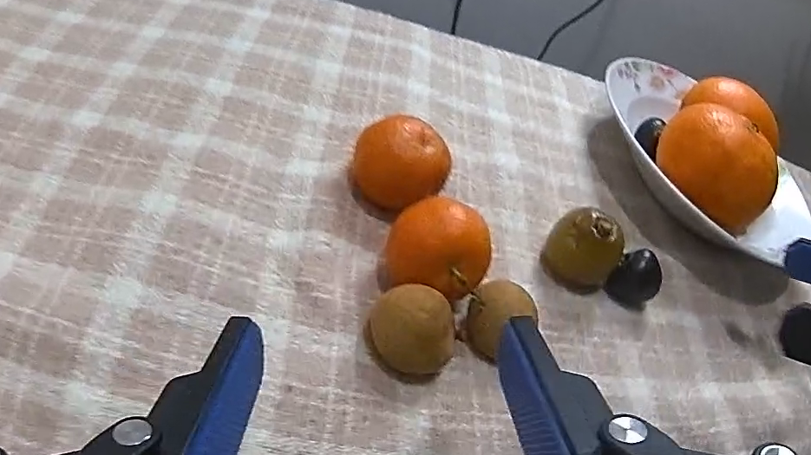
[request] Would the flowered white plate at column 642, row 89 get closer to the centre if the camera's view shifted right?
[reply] Yes.
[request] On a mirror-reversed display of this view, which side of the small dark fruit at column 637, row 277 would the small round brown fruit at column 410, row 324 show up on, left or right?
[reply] Right.
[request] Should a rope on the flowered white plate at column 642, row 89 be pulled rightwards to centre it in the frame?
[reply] No.
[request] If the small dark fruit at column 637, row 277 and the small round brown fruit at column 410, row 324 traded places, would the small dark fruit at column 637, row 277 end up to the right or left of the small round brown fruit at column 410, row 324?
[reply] Left.
